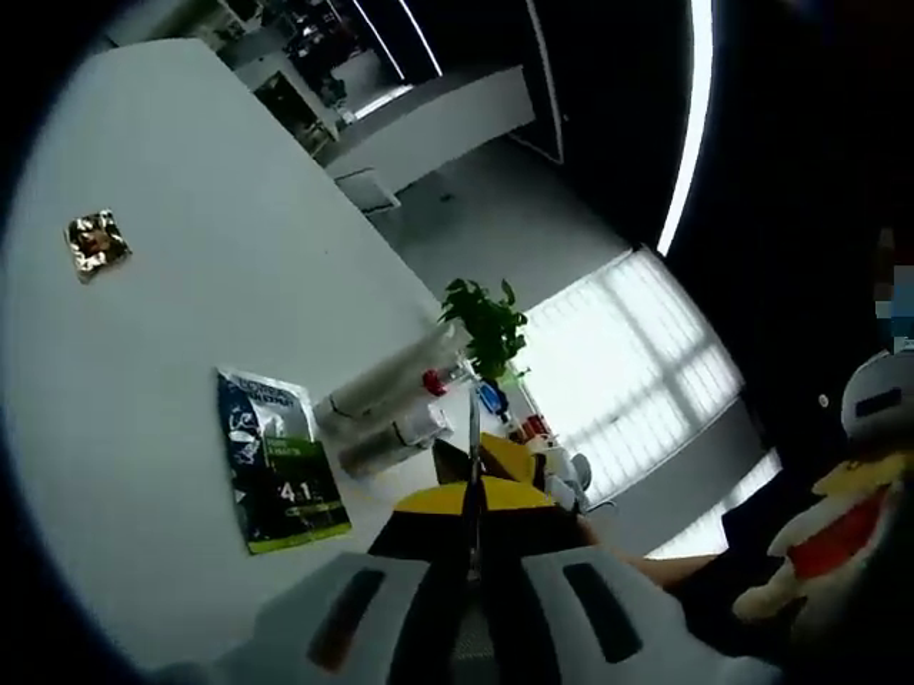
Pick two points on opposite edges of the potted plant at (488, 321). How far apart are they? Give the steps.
Actual span ≈ 34.7 cm
Edge pixels: (459, 278), (512, 356)
Apparent span = √((512 − 459)² + (356 − 278)²) = 94 px
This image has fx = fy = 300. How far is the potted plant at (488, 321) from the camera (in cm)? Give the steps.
Distance = focal length × actual span / apparent span = 300 × 34.7 / 94 = 110.7 cm
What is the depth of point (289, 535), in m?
0.170
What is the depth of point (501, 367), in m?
1.109
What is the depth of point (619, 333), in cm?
238.8
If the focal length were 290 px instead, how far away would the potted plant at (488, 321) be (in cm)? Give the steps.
Distance = focal length × actual span / apparent span = 290 × 34.7 / 94 = 107.1 cm
